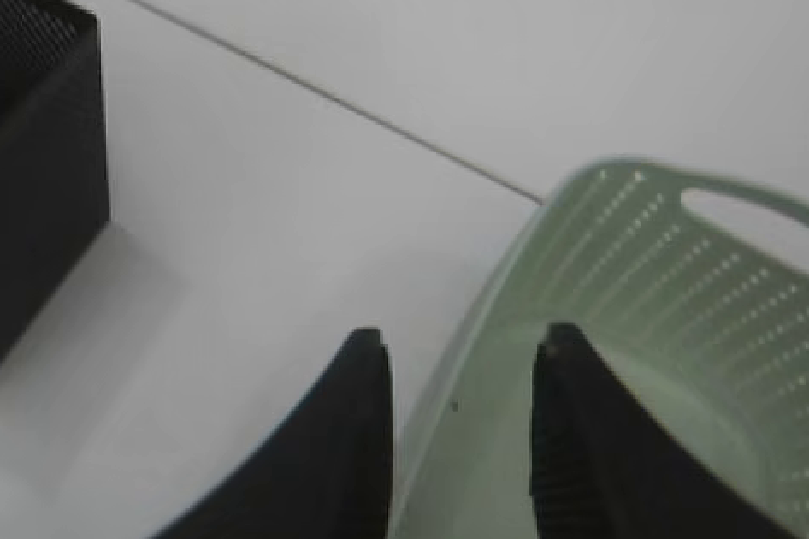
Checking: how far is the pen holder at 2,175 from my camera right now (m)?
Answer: 0.186 metres.
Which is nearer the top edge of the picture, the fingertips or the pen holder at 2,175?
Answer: The pen holder at 2,175.
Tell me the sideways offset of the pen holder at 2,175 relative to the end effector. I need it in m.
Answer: 0.099 metres to the left.
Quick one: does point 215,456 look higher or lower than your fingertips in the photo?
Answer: Lower.
